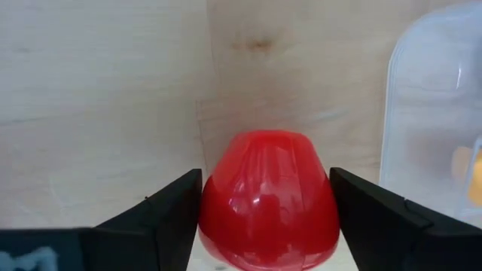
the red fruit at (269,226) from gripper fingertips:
34 millimetres
